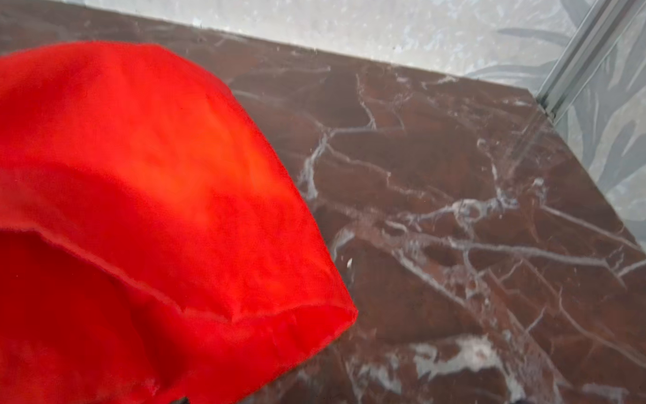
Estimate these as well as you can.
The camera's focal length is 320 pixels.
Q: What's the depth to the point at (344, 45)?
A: Roughly 0.426 m from the viewpoint.
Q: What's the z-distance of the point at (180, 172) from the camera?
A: The camera is 0.168 m from the point at (180, 172).
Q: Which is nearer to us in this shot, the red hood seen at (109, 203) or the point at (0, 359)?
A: The point at (0, 359) is closest.
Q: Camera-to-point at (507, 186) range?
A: It's roughly 0.269 m from the lens.
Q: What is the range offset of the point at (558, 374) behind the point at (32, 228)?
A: Just about 0.064 m.
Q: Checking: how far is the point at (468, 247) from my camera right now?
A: It's about 0.217 m away.
